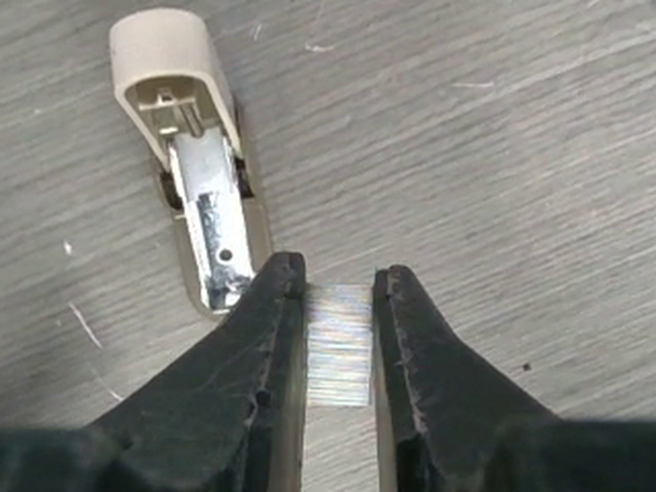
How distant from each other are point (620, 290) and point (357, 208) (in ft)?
0.293

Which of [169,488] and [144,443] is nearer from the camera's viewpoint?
[169,488]

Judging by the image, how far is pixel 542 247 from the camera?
278 millimetres

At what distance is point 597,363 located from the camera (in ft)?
0.951

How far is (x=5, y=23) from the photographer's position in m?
0.251

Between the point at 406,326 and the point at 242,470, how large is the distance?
0.151 ft

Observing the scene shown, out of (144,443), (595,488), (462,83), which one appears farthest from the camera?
(462,83)

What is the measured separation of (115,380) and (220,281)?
53mm

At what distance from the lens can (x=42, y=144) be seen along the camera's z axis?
10.26 inches

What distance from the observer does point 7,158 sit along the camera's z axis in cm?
26.1

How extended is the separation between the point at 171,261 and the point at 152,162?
32 millimetres

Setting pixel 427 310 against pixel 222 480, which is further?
pixel 427 310

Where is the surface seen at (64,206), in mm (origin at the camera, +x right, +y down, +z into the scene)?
(-78, -12, 266)

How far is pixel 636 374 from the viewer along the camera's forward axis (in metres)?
0.292

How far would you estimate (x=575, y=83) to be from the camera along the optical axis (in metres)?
0.264

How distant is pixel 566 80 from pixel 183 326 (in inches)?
5.49

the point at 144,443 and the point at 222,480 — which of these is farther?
the point at 144,443

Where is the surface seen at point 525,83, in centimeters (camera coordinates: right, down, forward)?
(6.0, -4.9, 26.3)

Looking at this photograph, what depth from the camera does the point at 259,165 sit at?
262 mm

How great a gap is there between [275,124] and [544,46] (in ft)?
0.275

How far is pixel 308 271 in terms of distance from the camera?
0.276 meters

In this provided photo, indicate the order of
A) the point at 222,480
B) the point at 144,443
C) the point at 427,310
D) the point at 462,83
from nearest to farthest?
the point at 222,480, the point at 144,443, the point at 427,310, the point at 462,83

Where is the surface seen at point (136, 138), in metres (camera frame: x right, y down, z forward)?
(-0.056, -0.032, 0.262)
